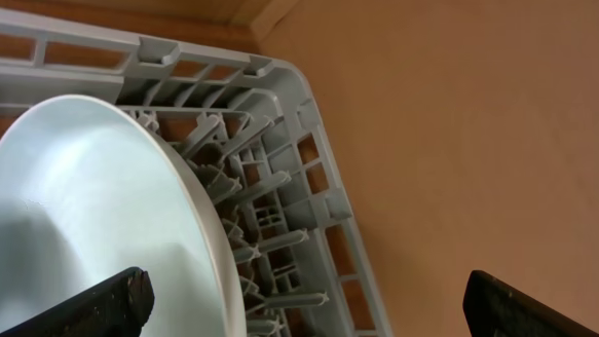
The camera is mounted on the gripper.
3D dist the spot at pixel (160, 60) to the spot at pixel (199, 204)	19.3 centimetres.
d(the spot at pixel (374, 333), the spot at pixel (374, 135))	19.2 centimetres.
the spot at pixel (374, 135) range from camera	34.8 centimetres.
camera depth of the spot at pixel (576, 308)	25.2 centimetres.
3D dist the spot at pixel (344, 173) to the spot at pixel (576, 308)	22.8 centimetres.
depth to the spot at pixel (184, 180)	11.3 centimetres.
